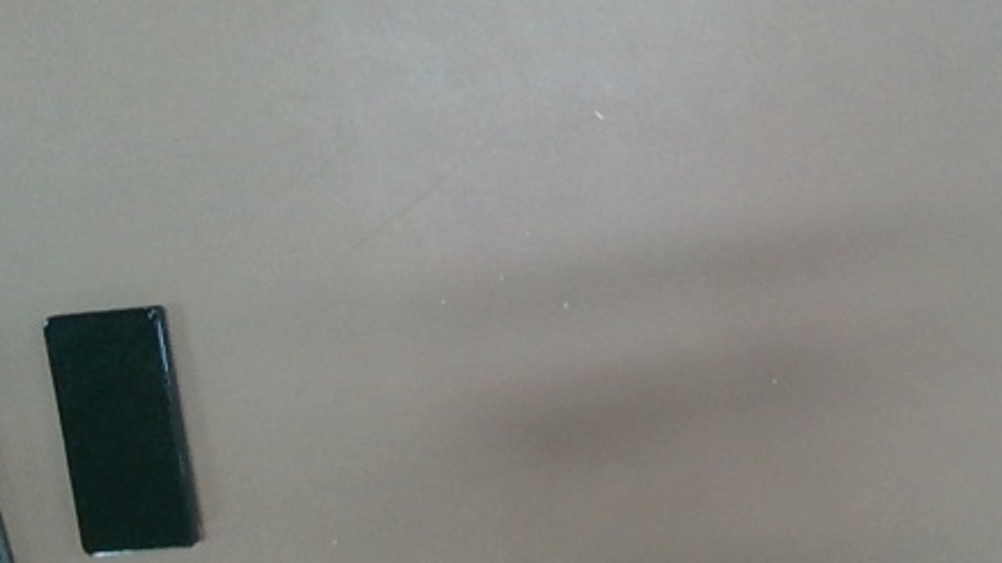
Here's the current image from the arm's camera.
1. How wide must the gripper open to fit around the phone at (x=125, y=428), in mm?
Approximately 76 mm
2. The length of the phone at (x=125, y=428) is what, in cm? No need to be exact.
Approximately 16 cm
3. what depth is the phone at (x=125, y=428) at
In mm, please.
Approximately 558 mm
